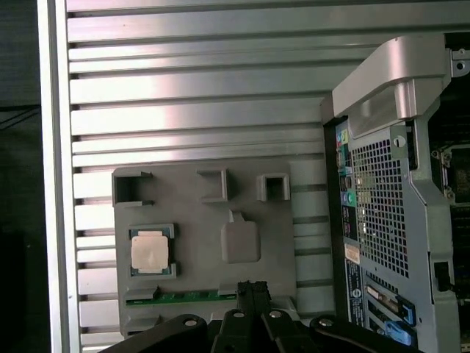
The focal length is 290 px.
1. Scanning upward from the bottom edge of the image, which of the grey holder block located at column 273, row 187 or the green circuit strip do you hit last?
The grey holder block
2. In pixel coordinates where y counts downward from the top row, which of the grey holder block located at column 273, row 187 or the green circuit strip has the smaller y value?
The grey holder block
